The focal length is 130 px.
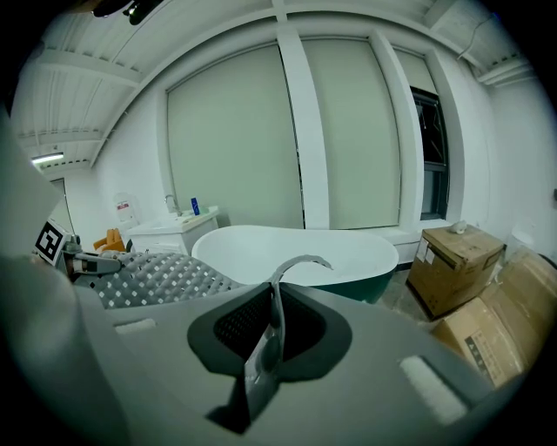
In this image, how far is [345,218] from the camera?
3.600ft

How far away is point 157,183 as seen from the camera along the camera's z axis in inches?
44.89

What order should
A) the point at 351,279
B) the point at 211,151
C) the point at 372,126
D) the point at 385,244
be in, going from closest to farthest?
the point at 351,279 → the point at 385,244 → the point at 372,126 → the point at 211,151

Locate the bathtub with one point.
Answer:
[296, 253]

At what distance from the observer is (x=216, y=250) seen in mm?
819

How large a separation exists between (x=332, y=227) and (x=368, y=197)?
42.0cm

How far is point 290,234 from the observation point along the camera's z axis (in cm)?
95.9

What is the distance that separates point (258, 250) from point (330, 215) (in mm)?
675

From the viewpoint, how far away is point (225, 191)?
121.7cm

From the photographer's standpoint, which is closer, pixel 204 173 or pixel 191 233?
pixel 191 233

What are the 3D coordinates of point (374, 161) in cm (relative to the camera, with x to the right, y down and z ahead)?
(81.2, -50.2, 91.1)

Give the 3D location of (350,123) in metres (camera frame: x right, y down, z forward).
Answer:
(0.582, -0.793, 0.843)

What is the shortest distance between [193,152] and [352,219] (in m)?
1.68

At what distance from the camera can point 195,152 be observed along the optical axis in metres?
1.13

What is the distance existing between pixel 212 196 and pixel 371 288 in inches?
56.59

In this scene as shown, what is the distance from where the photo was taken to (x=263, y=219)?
125.0 centimetres

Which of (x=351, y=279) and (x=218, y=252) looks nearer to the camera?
(x=351, y=279)

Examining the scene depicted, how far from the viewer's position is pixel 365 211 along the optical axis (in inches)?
41.41
